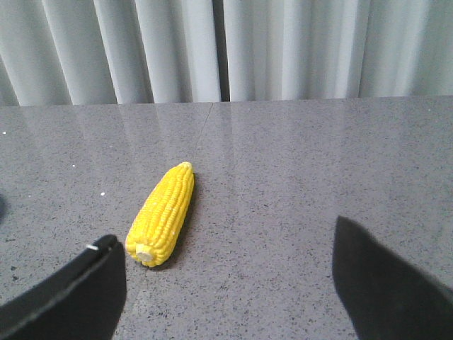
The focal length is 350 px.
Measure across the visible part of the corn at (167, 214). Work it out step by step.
Actual size ≈ 4.7 cm
Opposite edges: (144, 204), (182, 221)
Size in pixels = √((182 − 144)² + (221 − 204)²) = 42 px
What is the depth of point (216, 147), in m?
0.592
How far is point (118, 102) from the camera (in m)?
0.803
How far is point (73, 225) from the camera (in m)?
0.439
